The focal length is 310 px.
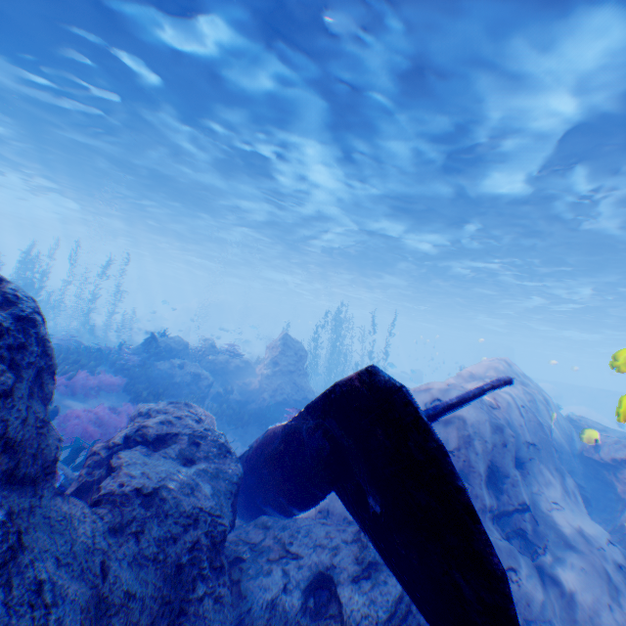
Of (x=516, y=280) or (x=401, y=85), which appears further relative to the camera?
(x=516, y=280)

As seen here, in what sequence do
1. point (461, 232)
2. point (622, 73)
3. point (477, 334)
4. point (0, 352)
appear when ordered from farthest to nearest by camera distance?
1. point (477, 334)
2. point (461, 232)
3. point (622, 73)
4. point (0, 352)

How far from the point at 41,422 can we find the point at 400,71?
11.5 meters

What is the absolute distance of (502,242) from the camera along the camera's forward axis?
1869 cm

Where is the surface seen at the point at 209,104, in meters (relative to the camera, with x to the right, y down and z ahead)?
(-4.05, -8.20, 12.29)

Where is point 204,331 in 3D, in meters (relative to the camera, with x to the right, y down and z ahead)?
(-15.31, 2.56, 44.34)

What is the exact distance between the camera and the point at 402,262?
86.5 feet

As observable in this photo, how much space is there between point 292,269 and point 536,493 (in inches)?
1286

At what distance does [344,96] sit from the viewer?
10.5 meters

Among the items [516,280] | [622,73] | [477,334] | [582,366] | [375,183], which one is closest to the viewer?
[622,73]

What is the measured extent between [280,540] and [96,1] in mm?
14411

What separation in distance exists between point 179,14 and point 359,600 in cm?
1375

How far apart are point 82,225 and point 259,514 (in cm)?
4446

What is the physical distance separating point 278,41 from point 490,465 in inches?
493

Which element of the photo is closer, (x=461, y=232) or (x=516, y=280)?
(x=461, y=232)

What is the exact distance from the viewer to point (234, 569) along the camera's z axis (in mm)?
4379

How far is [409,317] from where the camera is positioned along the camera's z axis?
55219 mm

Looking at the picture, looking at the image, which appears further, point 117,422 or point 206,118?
point 206,118

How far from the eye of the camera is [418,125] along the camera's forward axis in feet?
36.4

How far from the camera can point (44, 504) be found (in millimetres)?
2799

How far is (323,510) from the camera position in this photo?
6.59 metres

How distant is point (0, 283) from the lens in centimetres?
353

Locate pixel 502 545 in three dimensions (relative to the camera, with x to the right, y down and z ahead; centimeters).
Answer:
(350, 429, 579)
